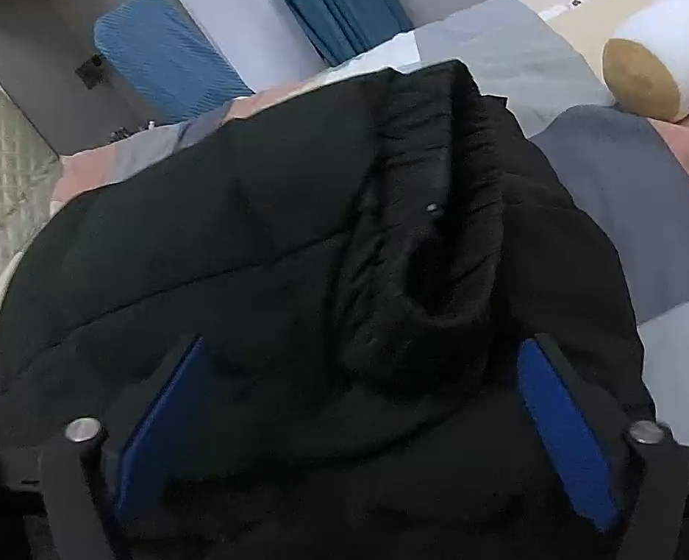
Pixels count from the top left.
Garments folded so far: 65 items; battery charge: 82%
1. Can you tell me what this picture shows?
A black padded garment is spread out on a bed with a colourful patchwork-style cover, with a gripper's two blue-padded fingers in front of it.
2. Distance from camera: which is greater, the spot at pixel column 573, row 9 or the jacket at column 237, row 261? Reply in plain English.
The spot at pixel column 573, row 9 is farther.
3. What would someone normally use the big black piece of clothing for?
It is normally worn to keep the body warm in cold weather.
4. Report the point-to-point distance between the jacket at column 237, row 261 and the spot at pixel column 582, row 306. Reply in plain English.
I'd say 12.9 centimeters.
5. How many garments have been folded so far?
65 items have been folded so far.
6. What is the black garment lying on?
On the bed
